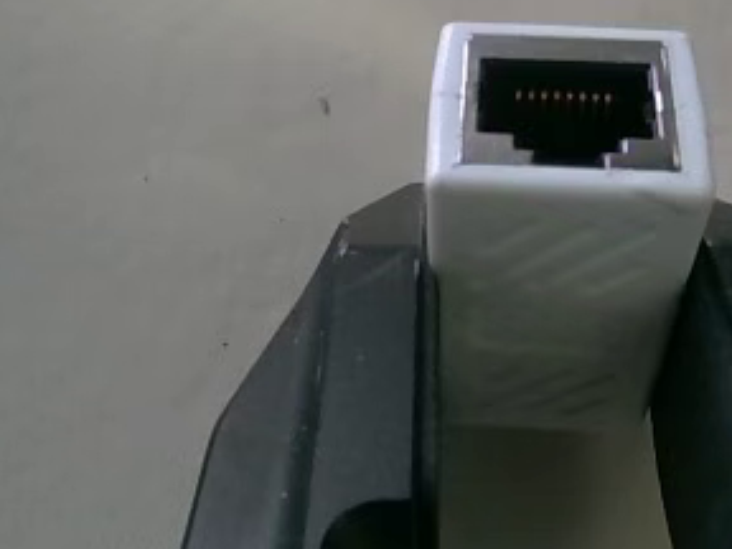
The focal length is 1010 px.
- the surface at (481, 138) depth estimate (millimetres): 75
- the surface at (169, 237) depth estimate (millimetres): 114
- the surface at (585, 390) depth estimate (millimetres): 87
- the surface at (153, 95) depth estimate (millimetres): 122
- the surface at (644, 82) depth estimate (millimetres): 80
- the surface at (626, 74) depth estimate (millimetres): 80
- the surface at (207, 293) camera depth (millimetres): 112
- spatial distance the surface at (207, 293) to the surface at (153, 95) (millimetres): 27
